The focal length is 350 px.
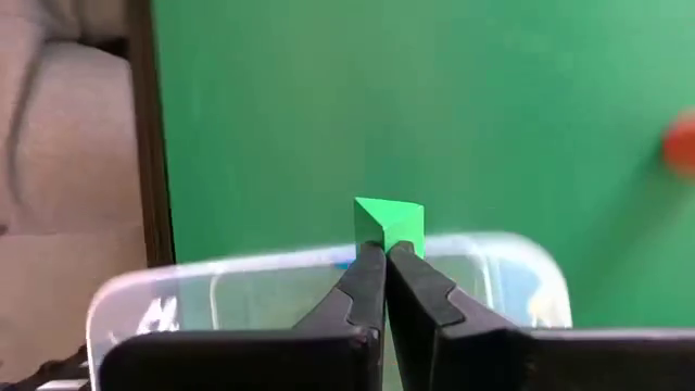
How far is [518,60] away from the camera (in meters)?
0.21

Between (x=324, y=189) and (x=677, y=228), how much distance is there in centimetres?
20.5

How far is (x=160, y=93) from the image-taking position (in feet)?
0.81

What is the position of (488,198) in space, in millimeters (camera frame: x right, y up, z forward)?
(80, -2, 213)

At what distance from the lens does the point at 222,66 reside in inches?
9.48

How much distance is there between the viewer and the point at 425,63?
0.22m

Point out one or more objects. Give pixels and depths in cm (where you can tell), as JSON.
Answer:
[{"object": "clear bin", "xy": [510, 276]}, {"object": "small green block", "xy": [388, 221], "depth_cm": 10.7}]

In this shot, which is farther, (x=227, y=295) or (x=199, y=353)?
(x=227, y=295)

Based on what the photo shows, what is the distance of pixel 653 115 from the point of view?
0.20m

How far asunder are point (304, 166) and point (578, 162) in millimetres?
166

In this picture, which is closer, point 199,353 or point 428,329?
point 199,353

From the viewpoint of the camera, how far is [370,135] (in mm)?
225

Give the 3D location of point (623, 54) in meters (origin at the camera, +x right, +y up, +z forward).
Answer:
(0.153, 0.081, 0.200)

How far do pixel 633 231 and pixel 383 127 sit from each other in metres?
0.16

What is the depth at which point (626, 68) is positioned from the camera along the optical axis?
0.655 feet

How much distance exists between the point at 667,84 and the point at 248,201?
0.853 ft

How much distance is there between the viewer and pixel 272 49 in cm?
23.5

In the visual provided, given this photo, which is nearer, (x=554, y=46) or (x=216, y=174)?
(x=554, y=46)
